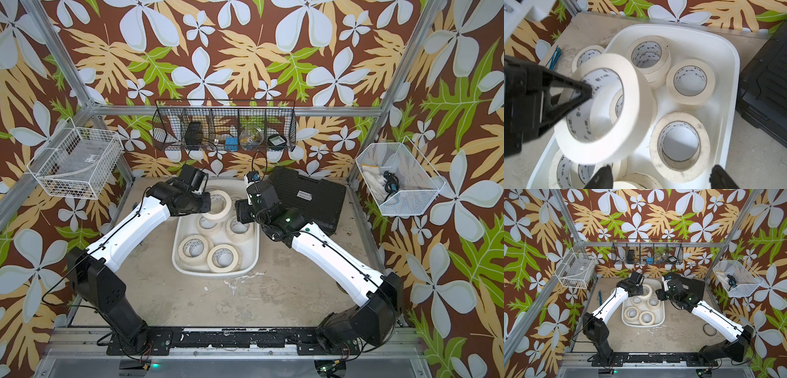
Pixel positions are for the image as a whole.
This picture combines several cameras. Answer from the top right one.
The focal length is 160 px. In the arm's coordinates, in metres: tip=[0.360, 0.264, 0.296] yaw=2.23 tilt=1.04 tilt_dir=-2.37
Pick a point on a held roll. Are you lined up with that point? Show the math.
Held roll: at (631, 118)
Going straight down, the gripper lands at: (686, 188)
Gap right in the image ≈ -0.035 m
Gap up in the image ≈ 0.049 m
Image right, in the arm's axes = (cos(yaw), sin(yaw)) = (cos(2.23), sin(2.23)) = (-0.612, 0.790)
Image up, in the arm's axes = (-sin(yaw), cos(yaw)) = (-0.790, -0.612)
Move = gap right × image right + gap up × image up = -0.035 × (-0.612, 0.790) + 0.049 × (-0.790, -0.612) = (-0.017, -0.058) m
Target = tip + move = (0.360, 0.264) + (-0.017, -0.058) = (0.343, 0.206) m
Length of the move = √((-0.017)² + (-0.058)²) = 0.060 m
Lined up (within 0.02 m)? 0.060 ≥ 0.02, so no
